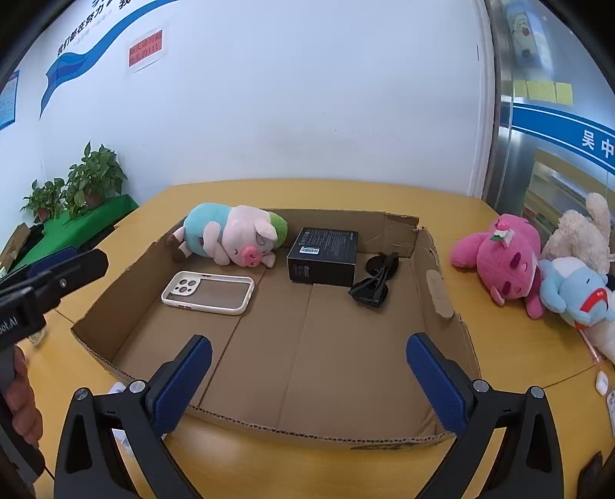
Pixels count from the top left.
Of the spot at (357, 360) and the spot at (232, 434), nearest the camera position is the spot at (232, 434).
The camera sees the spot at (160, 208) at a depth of 70.9 cm.
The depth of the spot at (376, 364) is 25.3 cm.
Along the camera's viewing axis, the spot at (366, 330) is 29.5 cm out.
